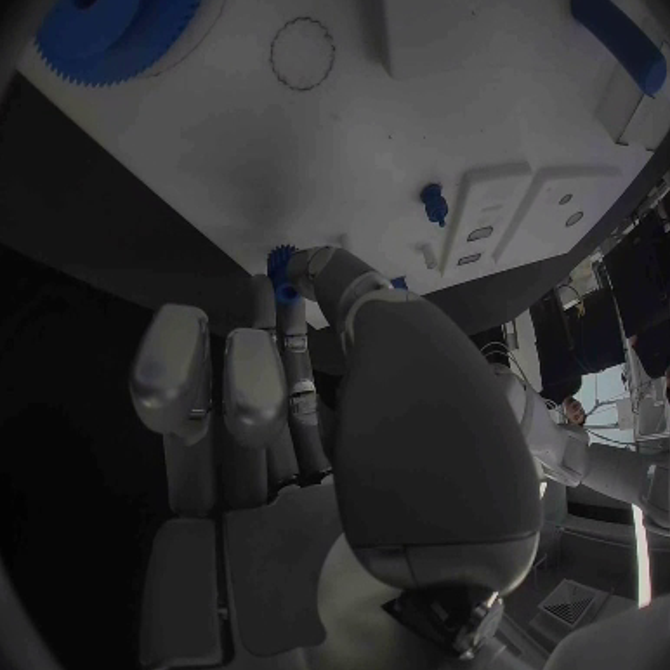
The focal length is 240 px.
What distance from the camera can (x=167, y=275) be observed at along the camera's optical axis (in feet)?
0.48

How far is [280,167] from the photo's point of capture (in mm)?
102

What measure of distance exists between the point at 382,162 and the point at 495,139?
0.226 ft

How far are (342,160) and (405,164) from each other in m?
0.04

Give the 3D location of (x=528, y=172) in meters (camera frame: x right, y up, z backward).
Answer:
(0.128, 0.089, -0.108)

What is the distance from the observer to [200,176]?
9.2cm

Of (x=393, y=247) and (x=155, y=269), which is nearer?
(x=155, y=269)

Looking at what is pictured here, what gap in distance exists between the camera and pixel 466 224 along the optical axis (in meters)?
0.15

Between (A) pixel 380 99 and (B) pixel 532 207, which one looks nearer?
(A) pixel 380 99

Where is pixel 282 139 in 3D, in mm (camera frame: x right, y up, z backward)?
(-24, 70, -89)

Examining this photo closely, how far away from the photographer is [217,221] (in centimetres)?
12.0

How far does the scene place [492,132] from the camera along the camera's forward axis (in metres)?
0.09

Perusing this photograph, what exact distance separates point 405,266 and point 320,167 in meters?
0.13

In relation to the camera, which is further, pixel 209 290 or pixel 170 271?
pixel 209 290

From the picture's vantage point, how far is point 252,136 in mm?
84

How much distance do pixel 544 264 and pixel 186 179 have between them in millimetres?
425

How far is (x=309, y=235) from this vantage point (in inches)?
5.96

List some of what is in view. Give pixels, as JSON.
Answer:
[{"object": "small toothed blue gear", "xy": [285, 262]}]
